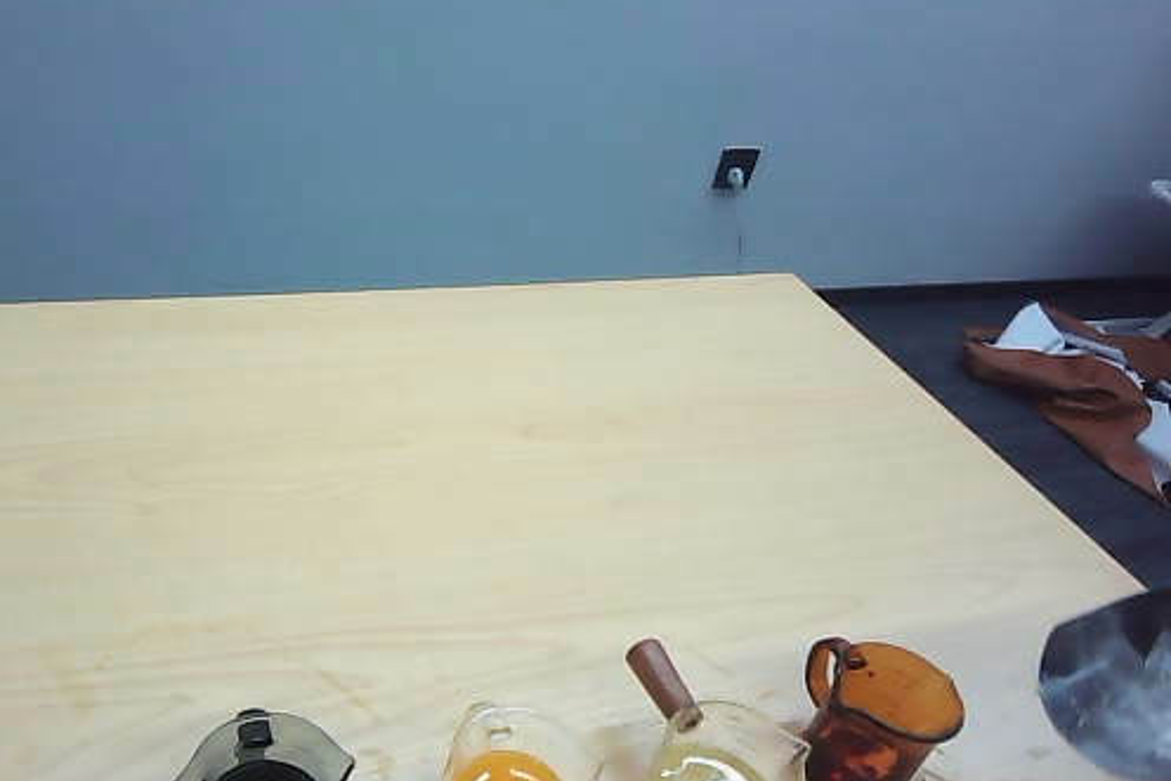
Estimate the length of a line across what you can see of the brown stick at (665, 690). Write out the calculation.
Real size ≈ 4.7 cm
Endpoints: (639, 643), (687, 728)
Size in the image = √((687 − 639)² + (728 − 643)²) = 98 px
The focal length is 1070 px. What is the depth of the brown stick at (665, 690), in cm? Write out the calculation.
Depth = focal length × real size ÷ size in the image = 1070 × 4.7 ÷ 98 = 51.3 cm
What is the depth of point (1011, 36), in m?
2.275
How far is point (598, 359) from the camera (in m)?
0.804
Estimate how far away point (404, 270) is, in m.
2.081
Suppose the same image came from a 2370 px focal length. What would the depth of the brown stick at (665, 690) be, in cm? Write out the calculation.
Depth = focal length × real size ÷ size in the image = 2370 × 4.7 ÷ 98 = 113.7 cm
